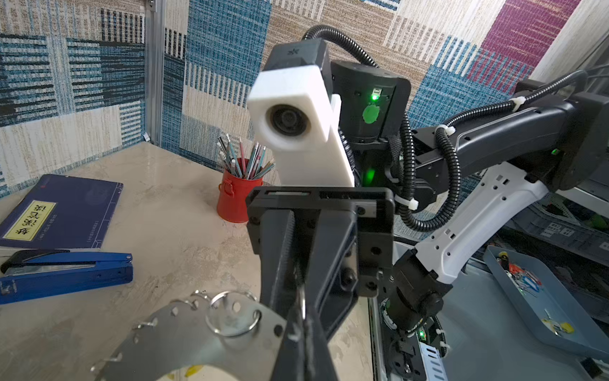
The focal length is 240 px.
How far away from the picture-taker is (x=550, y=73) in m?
0.536

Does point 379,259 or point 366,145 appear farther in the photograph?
point 366,145

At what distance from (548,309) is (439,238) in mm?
577

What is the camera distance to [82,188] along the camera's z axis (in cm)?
48.2

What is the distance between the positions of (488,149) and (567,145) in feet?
0.393

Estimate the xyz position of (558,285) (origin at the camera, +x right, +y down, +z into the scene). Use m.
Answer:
(0.752, 0.261, 0.735)

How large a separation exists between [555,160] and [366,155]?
0.913 feet

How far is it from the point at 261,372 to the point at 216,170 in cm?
67.9

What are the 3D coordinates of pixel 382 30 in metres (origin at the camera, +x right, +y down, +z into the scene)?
(0.180, -0.347, 0.546)

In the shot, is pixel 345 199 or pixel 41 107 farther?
pixel 41 107

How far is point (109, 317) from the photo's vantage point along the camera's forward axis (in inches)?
13.43

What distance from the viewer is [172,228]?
1.633 ft

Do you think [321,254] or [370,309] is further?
[370,309]

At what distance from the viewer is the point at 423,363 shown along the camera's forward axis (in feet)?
1.461

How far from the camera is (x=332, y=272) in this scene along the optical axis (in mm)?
123

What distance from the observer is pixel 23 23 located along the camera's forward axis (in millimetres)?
389

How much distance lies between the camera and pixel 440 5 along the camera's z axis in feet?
1.669
